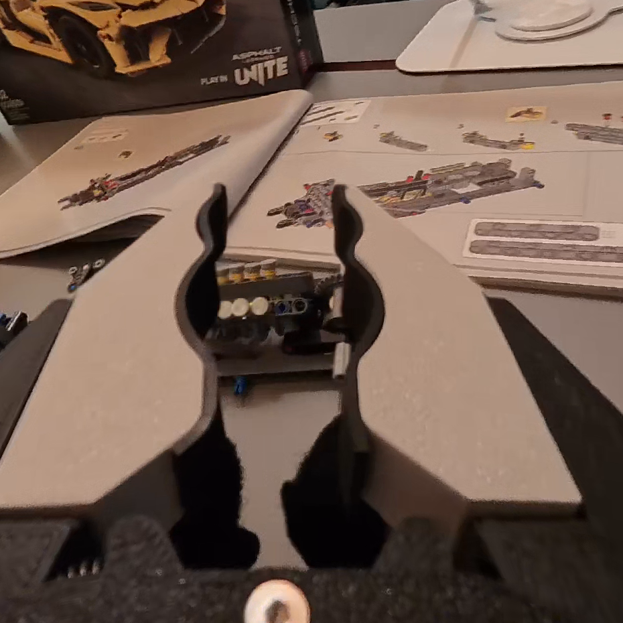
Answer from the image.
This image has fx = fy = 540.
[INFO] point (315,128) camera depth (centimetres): 40
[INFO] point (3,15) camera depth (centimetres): 50
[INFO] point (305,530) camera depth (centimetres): 20
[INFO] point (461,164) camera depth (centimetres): 33
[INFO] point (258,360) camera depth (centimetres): 25
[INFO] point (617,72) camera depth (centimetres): 36
